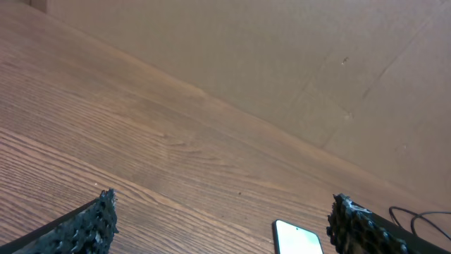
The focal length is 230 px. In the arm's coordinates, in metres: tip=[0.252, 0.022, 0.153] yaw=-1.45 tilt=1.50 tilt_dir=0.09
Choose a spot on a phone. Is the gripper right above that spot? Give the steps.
Phone: pixel (297, 240)
Going straight down, the gripper lands: below the image
Offset right in the image ≈ 0.189 m
Offset up in the image ≈ 0.131 m
Image right, in the arm's axes = (cos(yaw), sin(yaw)) = (cos(-1.45), sin(-1.45)) = (0.121, -0.993)
Image up, in the arm's axes = (-sin(yaw), cos(yaw)) = (0.993, 0.121)
Move = offset right · image right + offset up · image up = 0.189 · (0.121, -0.993) + 0.131 · (0.993, 0.121) = (0.153, -0.172) m
New position = tip + move = (0.252, 0.022) + (0.153, -0.172) = (0.405, -0.150) m
Length of the move = √(0.153² + (-0.172)²) = 0.230 m
Lined up (within 0.02 m)? 0.230 ≥ 0.02, so no
